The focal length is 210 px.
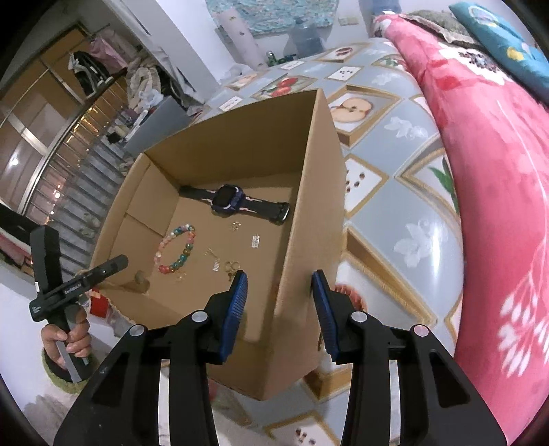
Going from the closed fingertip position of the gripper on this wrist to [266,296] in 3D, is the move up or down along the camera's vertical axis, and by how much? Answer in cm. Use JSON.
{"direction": "down", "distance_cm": 3.8}

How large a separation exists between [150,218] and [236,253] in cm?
17.7

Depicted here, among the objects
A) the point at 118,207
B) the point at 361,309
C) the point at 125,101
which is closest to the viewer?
the point at 361,309

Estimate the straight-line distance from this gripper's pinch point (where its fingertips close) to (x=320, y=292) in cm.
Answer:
3.6

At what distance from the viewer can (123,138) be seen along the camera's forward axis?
128.1 cm

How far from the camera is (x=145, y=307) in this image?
0.696 ft

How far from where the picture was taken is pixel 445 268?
5.78 inches

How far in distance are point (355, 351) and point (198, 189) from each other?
0.33 m

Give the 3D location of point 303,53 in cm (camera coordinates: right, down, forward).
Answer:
(21.7, -166.9, 152.6)

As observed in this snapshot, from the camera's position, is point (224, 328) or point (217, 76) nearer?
point (224, 328)

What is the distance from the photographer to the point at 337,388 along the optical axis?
0.15 metres

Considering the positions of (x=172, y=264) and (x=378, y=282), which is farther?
(x=172, y=264)

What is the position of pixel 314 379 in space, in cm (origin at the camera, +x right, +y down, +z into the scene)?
(3.2, 14.6, 15.9)

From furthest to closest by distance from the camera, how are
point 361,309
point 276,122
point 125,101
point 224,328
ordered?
1. point 125,101
2. point 276,122
3. point 361,309
4. point 224,328

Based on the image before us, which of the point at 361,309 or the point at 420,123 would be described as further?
the point at 420,123

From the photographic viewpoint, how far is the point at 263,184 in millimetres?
278

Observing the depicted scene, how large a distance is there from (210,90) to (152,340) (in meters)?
2.15

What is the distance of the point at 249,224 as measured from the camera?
259mm

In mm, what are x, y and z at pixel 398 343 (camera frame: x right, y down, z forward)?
(46, 46, 62)

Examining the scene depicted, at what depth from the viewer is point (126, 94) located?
69.17 inches

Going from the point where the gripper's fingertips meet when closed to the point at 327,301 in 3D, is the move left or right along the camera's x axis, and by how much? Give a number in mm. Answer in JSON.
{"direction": "right", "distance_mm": 20}

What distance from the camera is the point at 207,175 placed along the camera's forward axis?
12.32 inches

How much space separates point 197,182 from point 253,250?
178 mm

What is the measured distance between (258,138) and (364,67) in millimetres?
309

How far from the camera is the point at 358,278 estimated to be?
0.613 feet

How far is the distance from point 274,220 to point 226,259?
3.05 inches

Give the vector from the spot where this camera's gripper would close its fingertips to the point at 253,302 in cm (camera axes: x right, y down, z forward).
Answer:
(-3.1, 4.6, 8.5)
